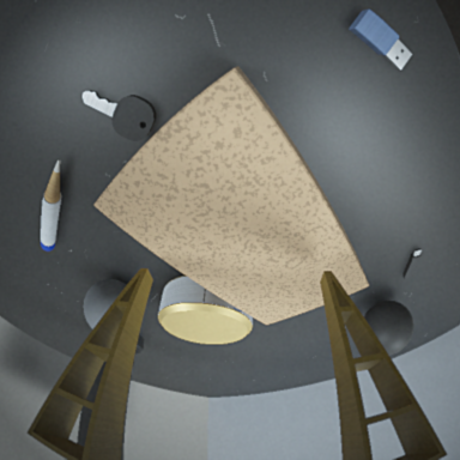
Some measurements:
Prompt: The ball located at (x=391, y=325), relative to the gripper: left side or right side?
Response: Right

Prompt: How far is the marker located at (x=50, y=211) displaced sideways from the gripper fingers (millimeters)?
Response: Left by 135 millimeters

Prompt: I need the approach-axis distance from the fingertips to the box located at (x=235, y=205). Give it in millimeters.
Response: 11 millimeters

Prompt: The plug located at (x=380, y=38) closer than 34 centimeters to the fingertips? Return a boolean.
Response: True

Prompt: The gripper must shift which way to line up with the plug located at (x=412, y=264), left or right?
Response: Right

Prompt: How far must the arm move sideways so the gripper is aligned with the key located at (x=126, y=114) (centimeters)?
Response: Left by 5.4 centimeters

